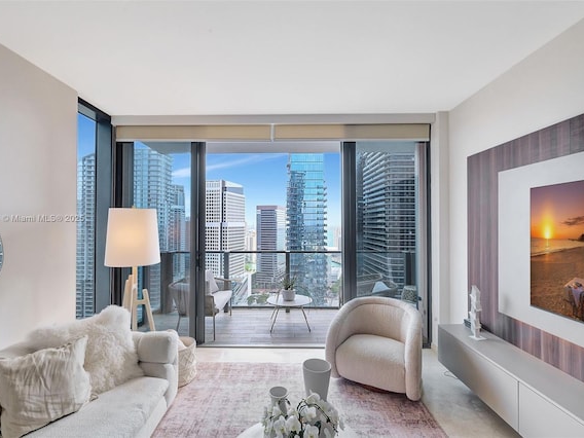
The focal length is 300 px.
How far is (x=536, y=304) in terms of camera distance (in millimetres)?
2131

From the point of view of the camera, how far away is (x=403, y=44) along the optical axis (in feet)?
6.55

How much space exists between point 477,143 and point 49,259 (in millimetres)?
3789

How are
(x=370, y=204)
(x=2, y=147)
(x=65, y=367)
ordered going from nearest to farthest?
(x=65, y=367) < (x=2, y=147) < (x=370, y=204)

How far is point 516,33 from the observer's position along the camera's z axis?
6.35 feet

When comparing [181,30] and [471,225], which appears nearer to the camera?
[181,30]

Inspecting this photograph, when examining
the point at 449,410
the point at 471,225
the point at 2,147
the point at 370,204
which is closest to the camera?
the point at 2,147

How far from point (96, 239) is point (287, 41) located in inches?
109

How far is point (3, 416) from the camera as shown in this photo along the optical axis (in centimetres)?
143

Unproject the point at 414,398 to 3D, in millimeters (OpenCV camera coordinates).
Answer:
(932, 1368, 2346)

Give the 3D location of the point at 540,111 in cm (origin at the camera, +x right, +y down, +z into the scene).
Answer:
(170, -74, 214)

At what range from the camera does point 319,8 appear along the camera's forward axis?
165 centimetres

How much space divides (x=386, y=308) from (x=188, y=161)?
263cm

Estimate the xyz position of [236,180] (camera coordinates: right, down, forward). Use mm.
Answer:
(-792, -550, 4295)

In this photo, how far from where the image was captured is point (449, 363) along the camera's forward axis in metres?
2.54

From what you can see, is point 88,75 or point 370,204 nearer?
point 88,75

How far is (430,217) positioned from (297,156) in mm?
1863

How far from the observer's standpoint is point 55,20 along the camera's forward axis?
1684 mm

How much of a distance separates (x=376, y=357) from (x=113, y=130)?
3520mm

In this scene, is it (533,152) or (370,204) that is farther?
(370,204)

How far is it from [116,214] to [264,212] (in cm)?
219

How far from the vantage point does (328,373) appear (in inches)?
71.3

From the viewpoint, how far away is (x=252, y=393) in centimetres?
249
